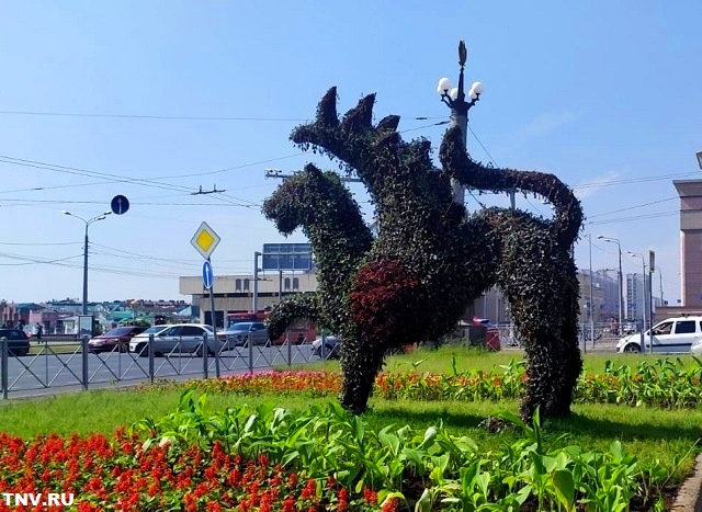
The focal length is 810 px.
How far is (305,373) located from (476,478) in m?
10.1

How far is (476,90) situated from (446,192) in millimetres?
9314

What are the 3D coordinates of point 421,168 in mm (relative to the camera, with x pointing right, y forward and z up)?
(774, 8805, 959)

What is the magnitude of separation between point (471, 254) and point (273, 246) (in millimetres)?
43132

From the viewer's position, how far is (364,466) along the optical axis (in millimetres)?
5348

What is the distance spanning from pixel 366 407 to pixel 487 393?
2536 mm

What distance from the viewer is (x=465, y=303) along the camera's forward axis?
8.53m

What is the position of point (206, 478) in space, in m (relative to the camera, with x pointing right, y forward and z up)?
(-1.02, 5.71, -1.58)

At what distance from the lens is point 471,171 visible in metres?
8.74

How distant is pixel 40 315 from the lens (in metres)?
77.2

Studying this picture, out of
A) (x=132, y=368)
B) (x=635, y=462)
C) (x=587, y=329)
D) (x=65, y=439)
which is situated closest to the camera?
(x=635, y=462)

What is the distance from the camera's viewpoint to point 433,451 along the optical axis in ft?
18.1

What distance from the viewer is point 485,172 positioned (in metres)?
8.70

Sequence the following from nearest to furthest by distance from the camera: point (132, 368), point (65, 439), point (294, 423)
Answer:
point (294, 423) < point (65, 439) < point (132, 368)

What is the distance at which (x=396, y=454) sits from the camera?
5.43 meters

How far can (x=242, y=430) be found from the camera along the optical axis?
6.28 metres

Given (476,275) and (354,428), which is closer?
(354,428)

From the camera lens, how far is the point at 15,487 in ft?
19.1

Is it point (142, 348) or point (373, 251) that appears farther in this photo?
point (142, 348)

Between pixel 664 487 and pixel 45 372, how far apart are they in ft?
45.6

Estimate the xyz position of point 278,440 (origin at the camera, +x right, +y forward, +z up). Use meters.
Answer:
(-0.54, 5.92, -1.36)

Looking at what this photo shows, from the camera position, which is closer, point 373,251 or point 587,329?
point 373,251

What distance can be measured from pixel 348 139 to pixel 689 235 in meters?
53.1
